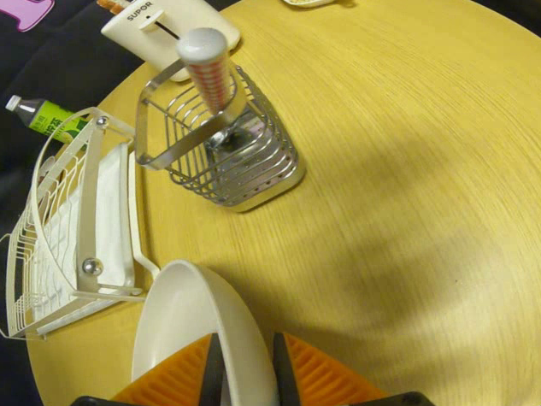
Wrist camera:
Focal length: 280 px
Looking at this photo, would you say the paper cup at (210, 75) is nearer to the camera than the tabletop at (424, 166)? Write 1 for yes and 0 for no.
1
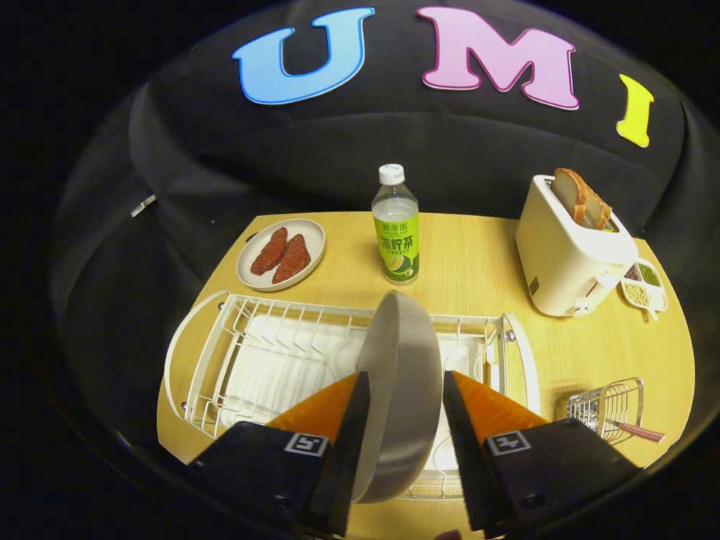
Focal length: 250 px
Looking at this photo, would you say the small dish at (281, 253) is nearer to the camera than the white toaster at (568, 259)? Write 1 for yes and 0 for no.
0
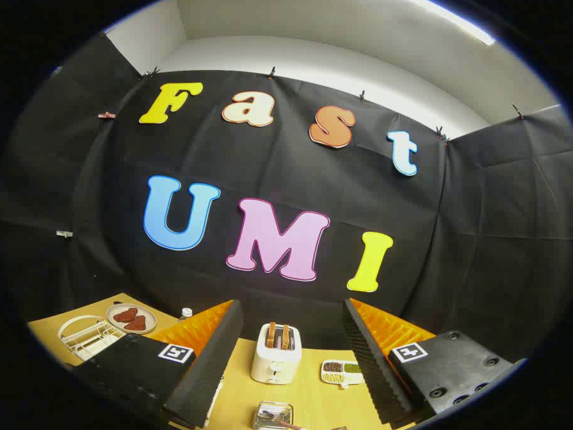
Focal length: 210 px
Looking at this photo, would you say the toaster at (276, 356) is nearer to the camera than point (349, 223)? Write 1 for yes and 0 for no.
1
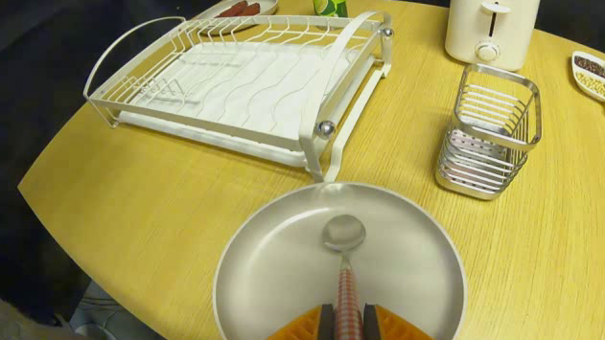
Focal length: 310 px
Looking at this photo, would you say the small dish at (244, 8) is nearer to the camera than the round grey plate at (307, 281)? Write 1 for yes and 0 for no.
0
